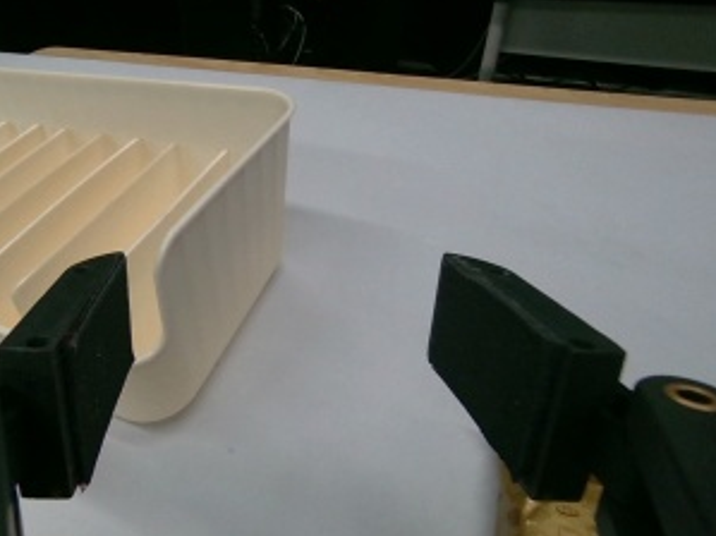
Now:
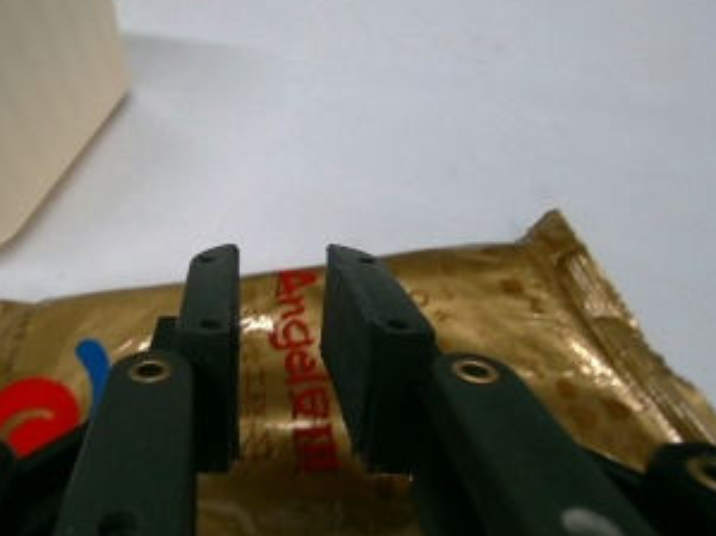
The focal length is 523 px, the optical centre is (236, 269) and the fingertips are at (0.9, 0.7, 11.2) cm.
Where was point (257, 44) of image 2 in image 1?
[394, 223]
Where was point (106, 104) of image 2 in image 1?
[265, 277]
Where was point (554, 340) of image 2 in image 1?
out of view
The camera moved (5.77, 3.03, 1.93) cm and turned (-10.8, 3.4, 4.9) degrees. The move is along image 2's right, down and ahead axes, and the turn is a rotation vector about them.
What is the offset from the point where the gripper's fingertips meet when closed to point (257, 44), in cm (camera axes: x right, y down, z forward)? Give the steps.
Same point in image 1: (394, 223)
Lens distortion: small
Without the rotation = (394, 223) rotated by (10.8, -3.4, -4.9) degrees = (357, 110)
Disparity in x = 357 − 257 = 100 px
Pixels from centre = 357 − 236 = 121 px
Depth = (focal length × move right − pixels from centre × move ahead) ÷ disparity = (523 × 5.77 − 121 × 1.93) ÷ 100 = (3017.71 − 233.53) ÷ 100 = 2784.18 ÷ 100 = 27.8 cm
Right of the camera = (x − centre x) × depth ÷ focal length = (257 − 236) × 27.8 ÷ 523 = 1.1 cm
Down from the camera = (y − centre y) × depth ÷ focal length = (44 − 269) × 27.8 ÷ 523 = -12.0 cm
Offset = (right, down, depth) − fingertips = (1.1, -12.0, 27.8) − (0.9, 0.7, 11.2) = (0.2, -12.7, 16.6) cm
Would closing now pinch that exact spot? no
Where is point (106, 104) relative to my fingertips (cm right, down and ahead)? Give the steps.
Same point in image 1: (265, 277)
Lens distortion: small
Without the rotation = (265, 277) rotated by (10.8, -3.4, -4.9) degrees = (230, 176)
Disparity in x = 230 − 106 = 124 px
Pixels from centre = 230 − 236 = -6 px
Depth = (focal length × move right − pixels from centre × move ahead) ÷ disparity = (523 × 5.77 − (-6) × 1.93) ÷ 124 = (3017.71 − (-11.58)) ÷ 124 = 3029.29 ÷ 124 = 24.4 cm
Right of the camera = (x − centre x) × depth ÷ focal length = (106 − 236) × 24.4 ÷ 523 = -6.1 cm
Down from the camera = (y − centre y) × depth ÷ focal length = (104 − 269) × 24.4 ÷ 523 = -7.7 cm
Offset = (right, down, depth) − fingertips = (-6.1, -7.7, 24.4) − (0.9, 0.7, 11.2) = (-7.0, -8.4, 13.2) cm
Would closing now pinch that exact spot? no
